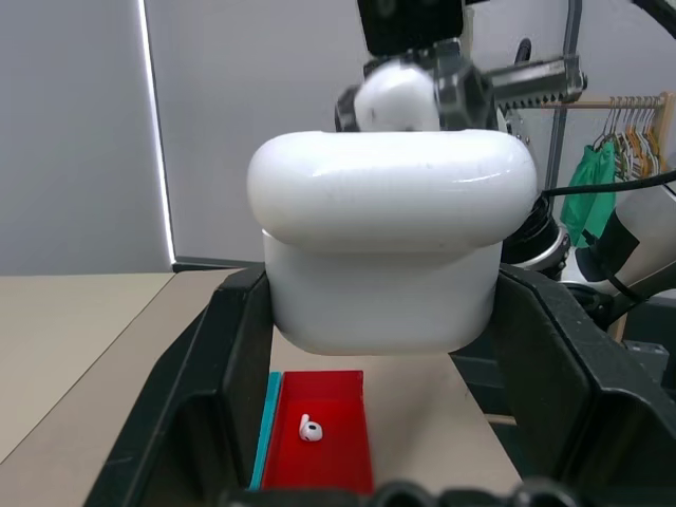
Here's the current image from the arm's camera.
What depth does the camera see the white case at (x=385, y=247) at, in mm?
77 mm
Tell me how far into the scene the surface at (x=427, y=326) sits, measured from the camera. Give it in mm.
89 mm
Need the farther of the surface at (x=146, y=311) and the surface at (x=430, y=155) from the camera.
The surface at (x=146, y=311)
distance camera the surface at (x=531, y=325)
Give it in mm.
75 mm
What's the depth of the surface at (x=206, y=345) in this frame, in mm?
66 mm
What distance is the surface at (x=321, y=223) from the camera at, in mm?
72 mm
How much distance separates the camera from the surface at (x=485, y=417), in mm?
333 mm
